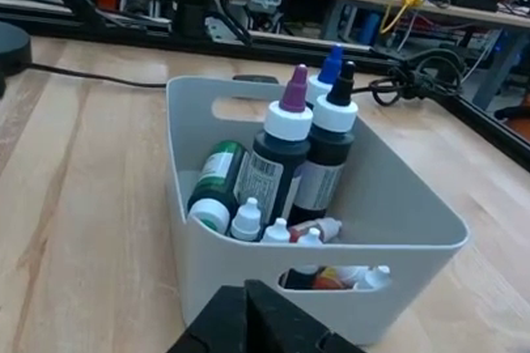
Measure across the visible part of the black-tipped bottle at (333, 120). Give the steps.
Actual span ≈ 10.6 cm
Edge pixels: (312, 219), (347, 62)
Span in the image = sqrt((347 - 312)^2 + (219 - 62)^2) = 161 px
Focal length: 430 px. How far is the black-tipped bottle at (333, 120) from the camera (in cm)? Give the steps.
Depth = focal length * actual span / span in the image = 430 * 10.6 / 161 = 28.3 cm
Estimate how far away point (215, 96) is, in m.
0.33
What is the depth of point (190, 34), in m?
0.63
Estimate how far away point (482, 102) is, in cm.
268.1
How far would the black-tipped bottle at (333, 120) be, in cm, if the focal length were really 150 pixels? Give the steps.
Depth = focal length * actual span / span in the image = 150 * 10.6 / 161 = 9.9 cm
